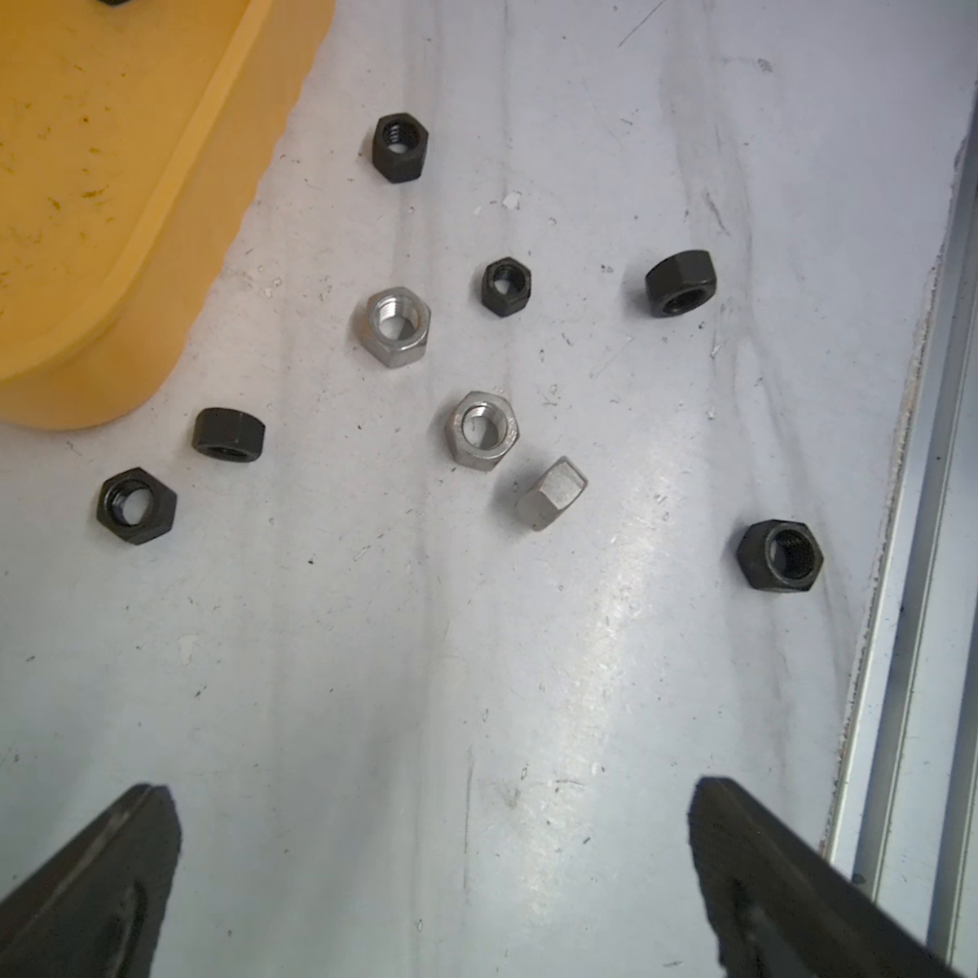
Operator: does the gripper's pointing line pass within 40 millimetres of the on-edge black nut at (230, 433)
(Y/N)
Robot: N.
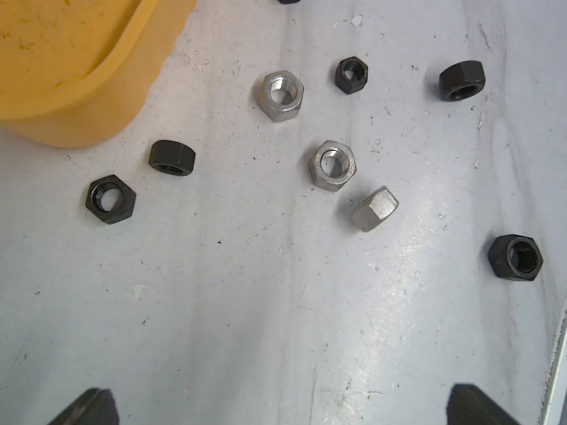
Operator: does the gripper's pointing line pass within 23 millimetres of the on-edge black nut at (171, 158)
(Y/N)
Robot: N.
